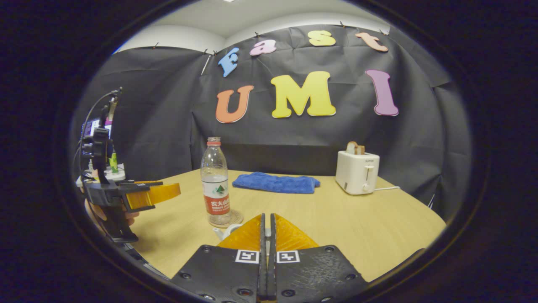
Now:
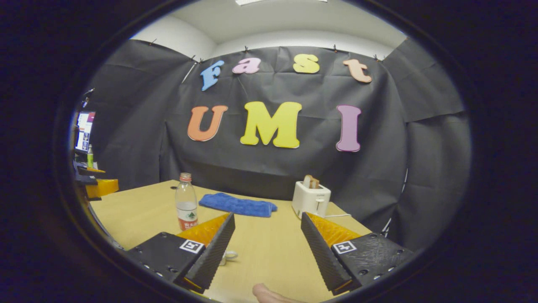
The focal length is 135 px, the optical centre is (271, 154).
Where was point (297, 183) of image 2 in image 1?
[340, 152]
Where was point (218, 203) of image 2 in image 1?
[254, 182]
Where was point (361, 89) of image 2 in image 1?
[382, 57]
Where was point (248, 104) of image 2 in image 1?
[274, 79]
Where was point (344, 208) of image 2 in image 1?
[391, 181]
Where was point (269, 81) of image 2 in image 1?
[289, 56]
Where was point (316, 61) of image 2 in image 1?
[330, 35]
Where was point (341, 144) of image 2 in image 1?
[378, 107]
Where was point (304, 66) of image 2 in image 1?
[320, 40]
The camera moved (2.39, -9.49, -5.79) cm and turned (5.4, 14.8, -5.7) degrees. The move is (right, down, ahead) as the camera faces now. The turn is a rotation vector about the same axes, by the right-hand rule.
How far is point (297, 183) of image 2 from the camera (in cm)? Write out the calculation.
Match in image 1: (340, 152)
Lens distortion: too large to triangulate
Depth ≈ 66.9 cm
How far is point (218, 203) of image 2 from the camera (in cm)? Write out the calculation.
Match in image 1: (254, 182)
Lens distortion: too large to triangulate
Depth ≈ 55.6 cm
